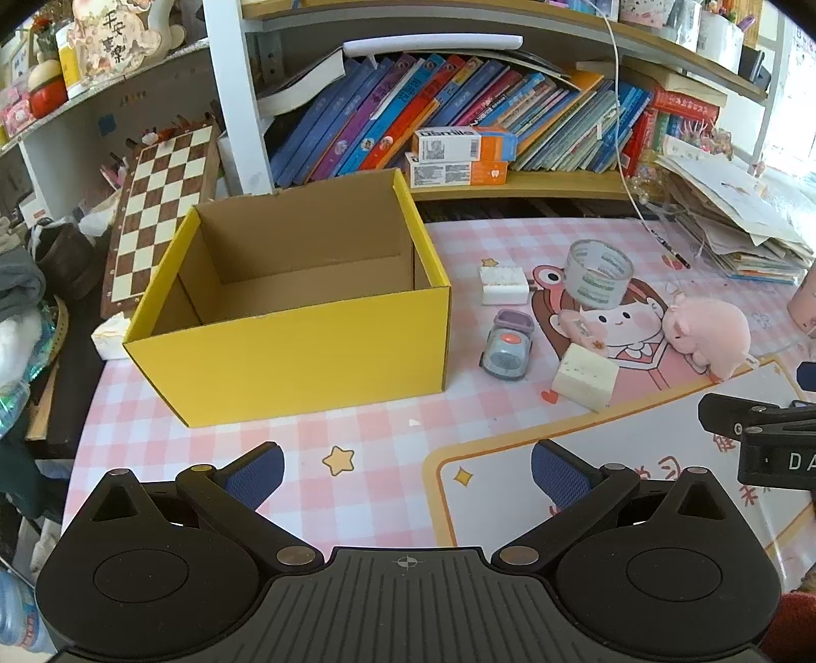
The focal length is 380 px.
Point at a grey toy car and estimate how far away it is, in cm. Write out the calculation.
Location: (506, 346)
Endpoints: (487, 337), (530, 352)
Size in pixels = √((530 - 487)² + (352 - 337)²) = 46 px
True size ≈ 3.9 cm
Distance from the camera = focal length · true size / size in pixels = 380 · 3.9 / 46 = 32.2 cm
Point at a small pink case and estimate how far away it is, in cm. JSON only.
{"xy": [582, 329], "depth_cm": 35.0}
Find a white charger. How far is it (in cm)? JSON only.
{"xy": [503, 286], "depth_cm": 38.2}
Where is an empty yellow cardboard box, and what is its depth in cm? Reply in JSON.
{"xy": [286, 352], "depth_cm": 25.5}
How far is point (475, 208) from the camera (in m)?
0.629
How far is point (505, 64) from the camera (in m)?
0.423
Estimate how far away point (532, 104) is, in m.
0.475
